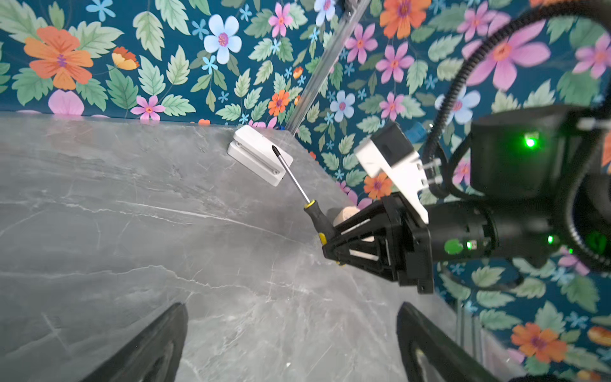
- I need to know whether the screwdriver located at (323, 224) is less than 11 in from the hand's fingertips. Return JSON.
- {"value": true}
